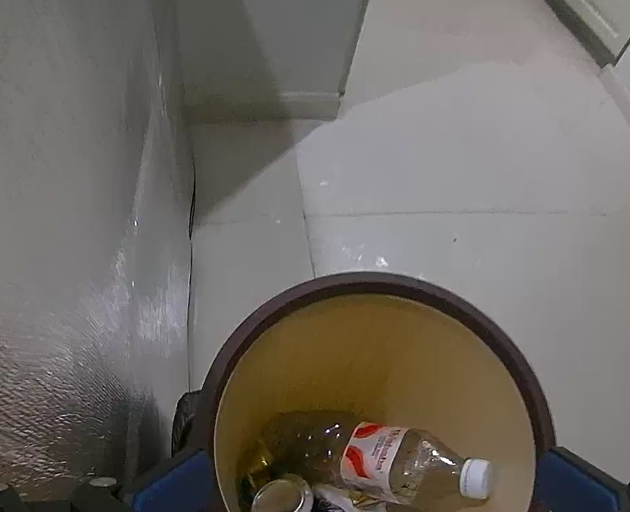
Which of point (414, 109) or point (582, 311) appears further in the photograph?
point (414, 109)

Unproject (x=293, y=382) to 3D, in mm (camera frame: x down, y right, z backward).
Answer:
(110, -20, -427)

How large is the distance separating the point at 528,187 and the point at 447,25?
74.2 cm

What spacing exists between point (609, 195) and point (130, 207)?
1.23 m

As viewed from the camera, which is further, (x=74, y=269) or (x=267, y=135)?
(x=267, y=135)

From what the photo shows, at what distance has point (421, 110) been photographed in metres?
1.25

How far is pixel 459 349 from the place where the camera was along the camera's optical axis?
37.1cm

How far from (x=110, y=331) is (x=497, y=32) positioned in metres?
1.69

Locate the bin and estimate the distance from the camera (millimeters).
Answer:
(271,317), 328 millimeters

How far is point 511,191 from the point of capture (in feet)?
3.74

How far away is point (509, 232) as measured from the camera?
107.1 cm

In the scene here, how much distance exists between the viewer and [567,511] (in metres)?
0.10

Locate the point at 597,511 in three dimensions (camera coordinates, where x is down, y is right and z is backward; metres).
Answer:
(0.056, 0.063, -0.087)

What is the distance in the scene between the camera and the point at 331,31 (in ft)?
3.27

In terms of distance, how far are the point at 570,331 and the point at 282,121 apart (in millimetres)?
810

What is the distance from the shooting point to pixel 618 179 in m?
1.25

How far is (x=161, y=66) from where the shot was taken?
2.220 ft

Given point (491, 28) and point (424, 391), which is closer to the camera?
point (424, 391)
